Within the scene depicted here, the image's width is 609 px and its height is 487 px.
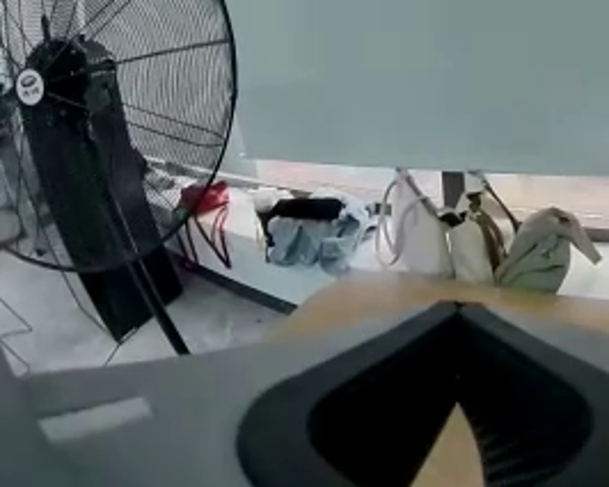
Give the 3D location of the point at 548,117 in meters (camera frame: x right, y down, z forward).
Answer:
(0.606, -0.303, 0.689)

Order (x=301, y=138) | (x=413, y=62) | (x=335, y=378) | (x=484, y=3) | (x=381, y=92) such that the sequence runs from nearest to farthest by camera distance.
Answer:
(x=335, y=378) < (x=484, y=3) < (x=413, y=62) < (x=381, y=92) < (x=301, y=138)

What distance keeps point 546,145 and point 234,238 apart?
3.837ft

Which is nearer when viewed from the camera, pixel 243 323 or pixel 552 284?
pixel 552 284

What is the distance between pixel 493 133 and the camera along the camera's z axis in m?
0.809

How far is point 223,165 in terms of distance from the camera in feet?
5.327

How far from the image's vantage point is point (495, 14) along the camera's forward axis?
2.074ft

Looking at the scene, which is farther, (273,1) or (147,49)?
(273,1)

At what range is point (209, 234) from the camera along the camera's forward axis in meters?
1.569

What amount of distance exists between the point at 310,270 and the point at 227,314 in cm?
60.4

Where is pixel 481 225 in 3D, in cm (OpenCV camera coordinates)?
(40.9, -2.7, 75.9)

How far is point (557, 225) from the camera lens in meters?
0.680

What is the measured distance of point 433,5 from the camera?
0.718 m

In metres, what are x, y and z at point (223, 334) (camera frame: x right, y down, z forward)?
(-0.338, 0.374, 1.568)

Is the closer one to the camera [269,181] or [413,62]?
[413,62]

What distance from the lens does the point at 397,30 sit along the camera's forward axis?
820 mm

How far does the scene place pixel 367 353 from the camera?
8.9 cm

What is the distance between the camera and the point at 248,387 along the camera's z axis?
0.079 metres

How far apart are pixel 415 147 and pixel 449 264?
1.221 ft

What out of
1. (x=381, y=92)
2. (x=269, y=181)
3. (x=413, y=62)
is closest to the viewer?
(x=413, y=62)

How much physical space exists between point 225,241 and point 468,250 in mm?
1012

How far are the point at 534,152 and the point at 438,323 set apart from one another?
0.907 m

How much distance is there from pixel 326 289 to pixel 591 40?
0.930 m
